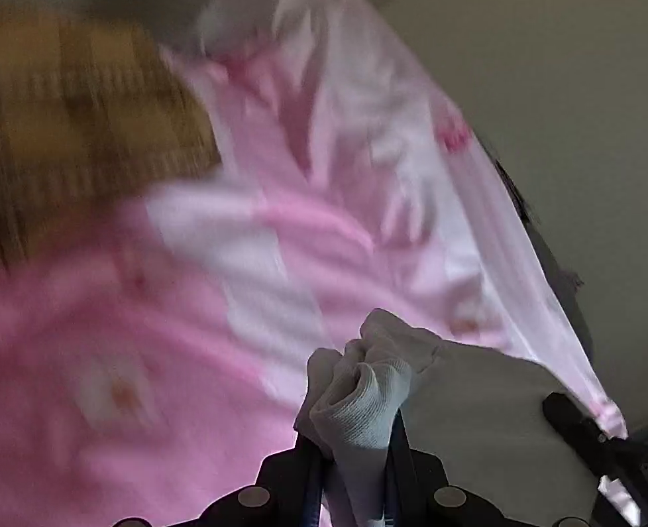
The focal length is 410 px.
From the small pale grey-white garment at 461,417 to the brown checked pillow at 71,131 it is 283 mm.
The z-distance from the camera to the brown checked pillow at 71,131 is 229 mm.
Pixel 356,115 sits 544 mm from the camera.
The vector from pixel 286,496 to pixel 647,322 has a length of 2578 mm.
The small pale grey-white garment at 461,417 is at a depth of 135 mm.
